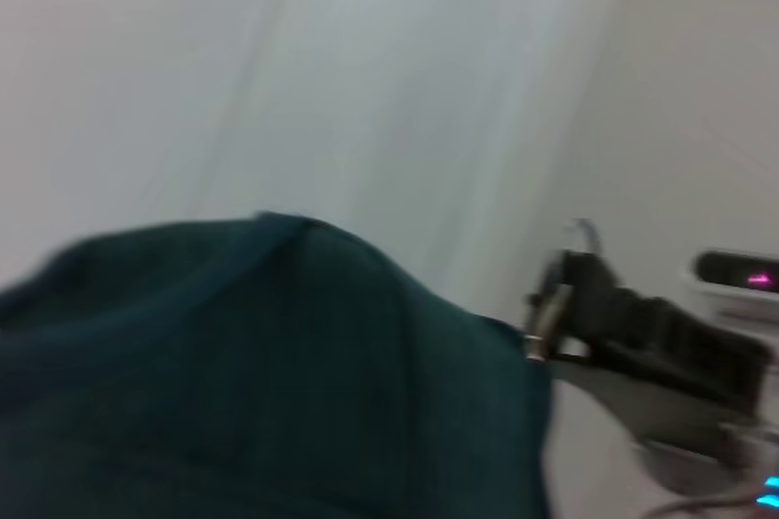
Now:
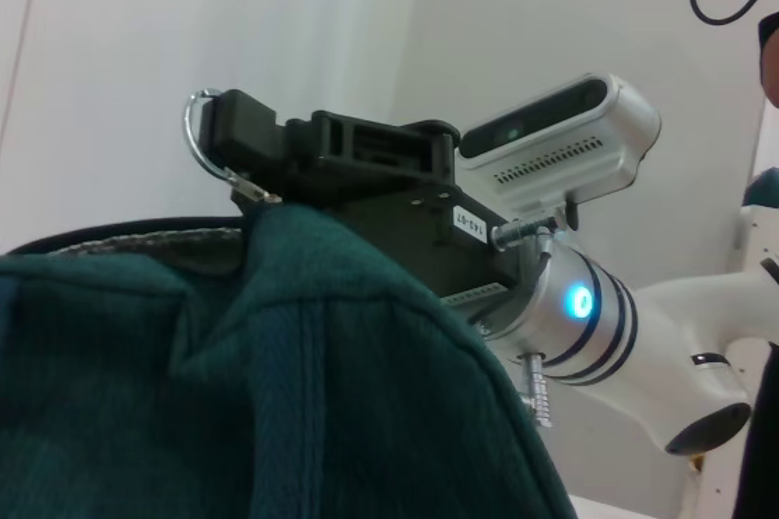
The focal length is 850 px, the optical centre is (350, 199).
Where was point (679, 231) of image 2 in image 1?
out of view
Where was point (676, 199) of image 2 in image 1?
out of view
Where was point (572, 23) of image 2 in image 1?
[731, 178]
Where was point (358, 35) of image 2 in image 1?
[514, 158]
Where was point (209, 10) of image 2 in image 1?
[387, 121]
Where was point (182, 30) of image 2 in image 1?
[361, 136]
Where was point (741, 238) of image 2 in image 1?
out of view
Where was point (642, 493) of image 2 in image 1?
out of view
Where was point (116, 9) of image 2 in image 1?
[312, 112]
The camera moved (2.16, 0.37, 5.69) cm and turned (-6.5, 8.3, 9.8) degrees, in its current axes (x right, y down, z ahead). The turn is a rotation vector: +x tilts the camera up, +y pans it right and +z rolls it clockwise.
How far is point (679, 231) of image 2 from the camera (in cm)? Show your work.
Match in image 1: out of view, so can't triangulate
Depth by eye ~ 143.1 cm
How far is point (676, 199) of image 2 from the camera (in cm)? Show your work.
Match in image 1: out of view, so can't triangulate
Depth by eye ~ 143.4 cm
